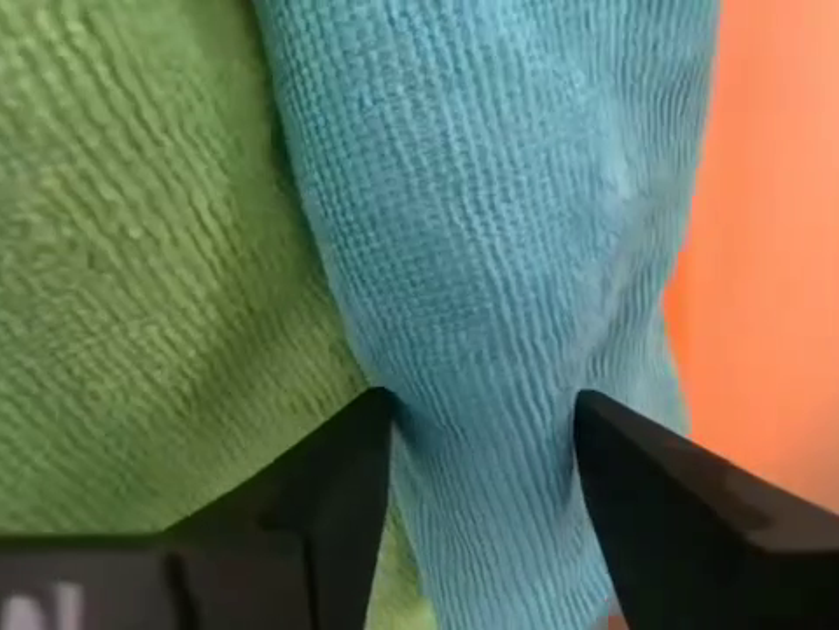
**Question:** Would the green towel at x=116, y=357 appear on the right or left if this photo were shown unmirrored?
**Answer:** left

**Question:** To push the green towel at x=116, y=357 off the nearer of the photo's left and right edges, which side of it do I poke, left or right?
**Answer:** right

